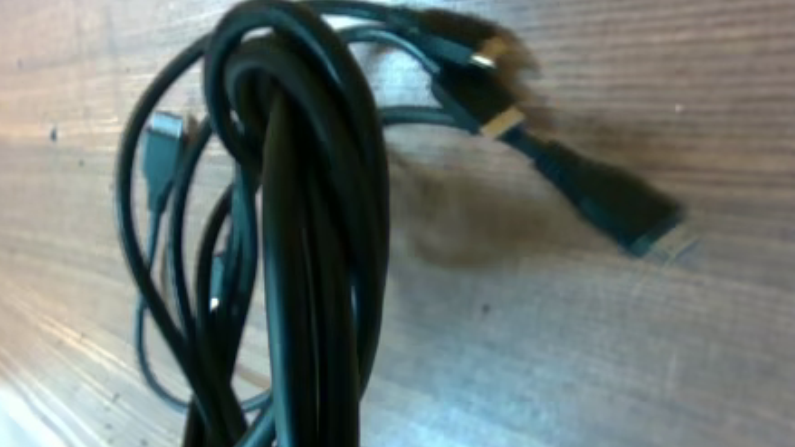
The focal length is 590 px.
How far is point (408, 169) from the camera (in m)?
0.20
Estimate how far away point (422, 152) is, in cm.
19.5
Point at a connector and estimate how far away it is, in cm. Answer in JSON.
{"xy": [475, 98], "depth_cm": 17.3}
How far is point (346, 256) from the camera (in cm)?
8.9
